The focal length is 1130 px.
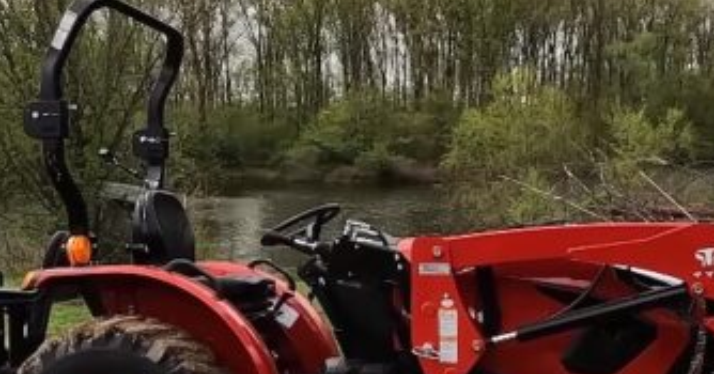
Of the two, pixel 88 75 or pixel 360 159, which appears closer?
pixel 88 75

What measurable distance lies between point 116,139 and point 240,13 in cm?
3000

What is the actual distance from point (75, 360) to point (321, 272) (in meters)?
1.00

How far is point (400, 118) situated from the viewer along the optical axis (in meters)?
47.0

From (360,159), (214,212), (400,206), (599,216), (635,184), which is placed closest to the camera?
(599,216)

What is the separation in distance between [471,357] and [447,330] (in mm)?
134

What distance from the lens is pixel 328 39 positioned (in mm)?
50419

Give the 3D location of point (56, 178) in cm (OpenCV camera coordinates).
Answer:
(-120, -3, 453)

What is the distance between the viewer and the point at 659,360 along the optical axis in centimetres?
423

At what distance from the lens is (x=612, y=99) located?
4489 centimetres

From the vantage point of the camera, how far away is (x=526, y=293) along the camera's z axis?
4324 mm

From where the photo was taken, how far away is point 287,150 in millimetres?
47032

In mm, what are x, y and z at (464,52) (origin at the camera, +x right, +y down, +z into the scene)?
(4679, -5789, 49349)

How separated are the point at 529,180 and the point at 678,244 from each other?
17814 mm

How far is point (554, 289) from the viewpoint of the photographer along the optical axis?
14.2 ft

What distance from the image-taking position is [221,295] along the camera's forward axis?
4.50 m

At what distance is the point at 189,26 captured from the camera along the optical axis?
2018 centimetres

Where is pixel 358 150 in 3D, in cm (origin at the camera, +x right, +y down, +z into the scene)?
(5, -145, 4597)

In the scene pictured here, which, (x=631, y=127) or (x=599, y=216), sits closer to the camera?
(x=599, y=216)

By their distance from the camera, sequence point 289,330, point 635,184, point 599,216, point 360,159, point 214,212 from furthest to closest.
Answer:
1. point 360,159
2. point 214,212
3. point 635,184
4. point 599,216
5. point 289,330

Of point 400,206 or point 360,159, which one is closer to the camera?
point 400,206

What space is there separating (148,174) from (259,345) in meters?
1.04

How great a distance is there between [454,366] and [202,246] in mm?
15635
